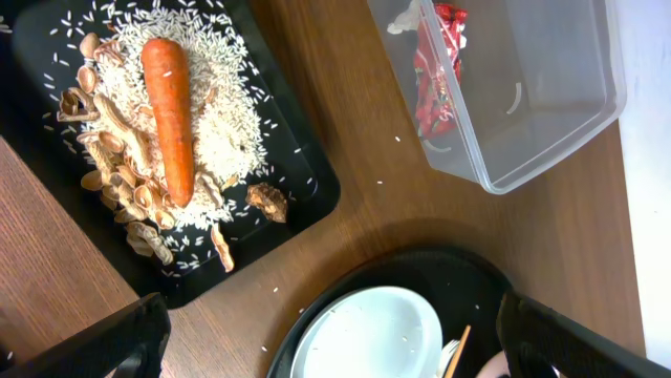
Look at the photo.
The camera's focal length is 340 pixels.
- Find the distance between the brown chunk at pixel [266, 200] and the camera. Give it in cm. Reply in plain English.
- Somewhere near 30.7 centimeters.
- Tell the distance of the fingers tips to the carrot at pixel [171, 110]. Give it in cm. Reply in plain English.
- Around 23.0 centimeters, I'd say.
- Which direction, left or right, aligns the end effector with the brown chunk at pixel [266, 200]? Reply in plain English.
- left
